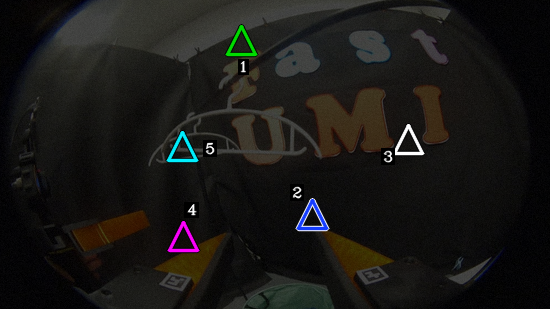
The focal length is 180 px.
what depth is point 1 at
around 838 mm
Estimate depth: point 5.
around 817 mm
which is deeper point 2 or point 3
point 2
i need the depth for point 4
around 846 mm
